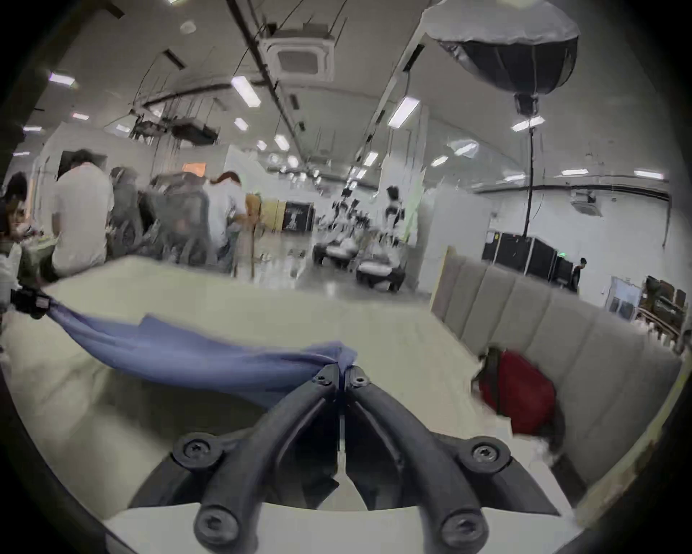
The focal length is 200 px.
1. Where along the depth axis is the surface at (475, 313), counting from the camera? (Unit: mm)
Depth: 688 mm.
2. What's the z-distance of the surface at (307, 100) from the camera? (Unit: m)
Roughly 4.98 m.
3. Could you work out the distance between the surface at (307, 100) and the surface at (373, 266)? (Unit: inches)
approx 244 in
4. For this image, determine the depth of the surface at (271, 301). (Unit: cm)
The surface at (271, 301) sits about 81 cm away.
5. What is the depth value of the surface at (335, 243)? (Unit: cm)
About 388 cm.
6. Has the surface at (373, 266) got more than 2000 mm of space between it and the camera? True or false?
true
